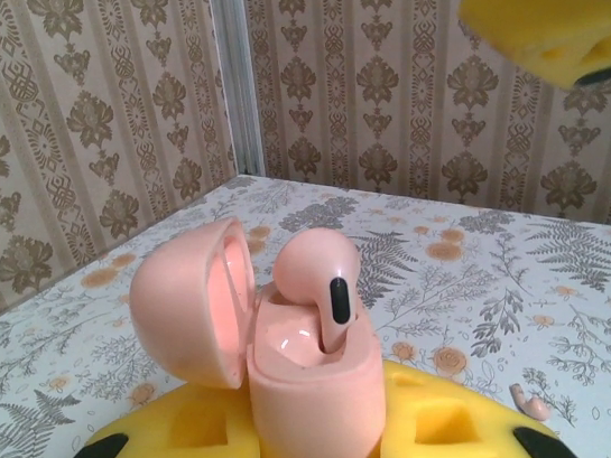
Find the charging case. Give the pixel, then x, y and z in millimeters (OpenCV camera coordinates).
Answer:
(314, 401), at (1, 22, 56)

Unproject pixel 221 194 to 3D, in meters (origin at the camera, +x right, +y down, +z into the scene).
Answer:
(-0.138, -0.057, 0.723)

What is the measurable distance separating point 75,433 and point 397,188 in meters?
0.562

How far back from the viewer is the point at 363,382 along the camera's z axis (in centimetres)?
5.8

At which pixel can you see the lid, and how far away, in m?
(191, 311), 0.058 m

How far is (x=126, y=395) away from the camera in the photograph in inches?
14.18

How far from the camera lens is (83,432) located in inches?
13.05

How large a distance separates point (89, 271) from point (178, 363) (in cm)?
53.9

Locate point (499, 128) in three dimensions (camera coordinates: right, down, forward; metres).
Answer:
(0.273, -0.142, 0.606)

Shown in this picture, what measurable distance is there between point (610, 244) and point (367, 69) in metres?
0.406

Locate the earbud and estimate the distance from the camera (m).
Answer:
[320, 278], 0.074 m

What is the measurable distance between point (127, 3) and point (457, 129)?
49.3 centimetres

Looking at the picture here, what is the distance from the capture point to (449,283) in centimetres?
45.7

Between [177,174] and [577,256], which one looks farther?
[177,174]

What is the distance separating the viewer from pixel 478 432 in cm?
6.1

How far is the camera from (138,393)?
1.186 ft

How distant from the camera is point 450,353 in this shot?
0.372 m

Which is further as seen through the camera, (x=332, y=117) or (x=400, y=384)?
(x=332, y=117)

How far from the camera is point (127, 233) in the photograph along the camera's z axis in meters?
0.647

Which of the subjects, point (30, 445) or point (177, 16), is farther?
point (177, 16)
